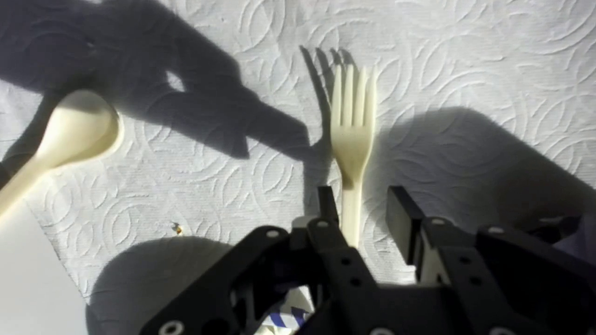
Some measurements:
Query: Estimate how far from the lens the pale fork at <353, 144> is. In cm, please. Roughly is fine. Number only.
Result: 19
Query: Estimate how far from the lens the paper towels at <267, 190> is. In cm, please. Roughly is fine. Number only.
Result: 20
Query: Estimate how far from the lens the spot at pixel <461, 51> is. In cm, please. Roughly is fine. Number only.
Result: 18
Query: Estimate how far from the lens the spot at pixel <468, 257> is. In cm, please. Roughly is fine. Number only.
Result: 10
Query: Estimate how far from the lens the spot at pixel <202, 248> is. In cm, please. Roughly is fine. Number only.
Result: 22
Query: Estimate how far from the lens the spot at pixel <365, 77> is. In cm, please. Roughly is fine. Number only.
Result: 18
